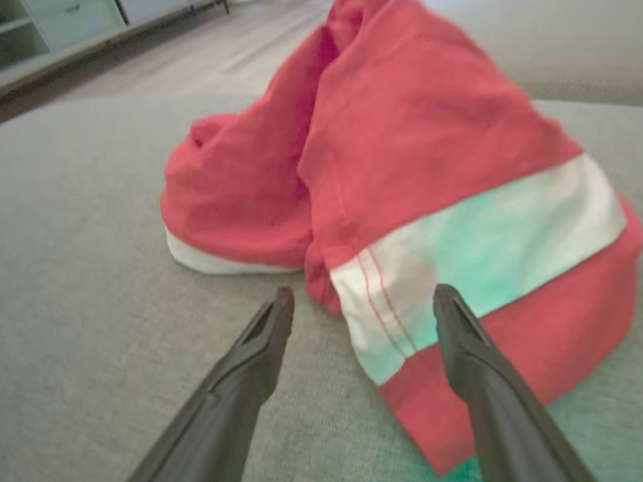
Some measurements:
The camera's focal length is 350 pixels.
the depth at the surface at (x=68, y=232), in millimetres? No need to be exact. around 227 mm
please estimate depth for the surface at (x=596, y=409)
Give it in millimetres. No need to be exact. around 98 mm
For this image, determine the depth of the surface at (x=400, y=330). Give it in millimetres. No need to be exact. around 107 mm
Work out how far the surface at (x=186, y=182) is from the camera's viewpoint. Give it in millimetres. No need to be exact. around 160 mm
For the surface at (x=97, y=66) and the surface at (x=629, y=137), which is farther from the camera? the surface at (x=97, y=66)
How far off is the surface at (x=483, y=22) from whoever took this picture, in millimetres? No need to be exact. around 492 mm
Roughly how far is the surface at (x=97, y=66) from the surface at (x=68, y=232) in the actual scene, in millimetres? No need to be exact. around 2444 mm
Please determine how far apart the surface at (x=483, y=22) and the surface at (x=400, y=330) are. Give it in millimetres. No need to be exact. around 555 mm
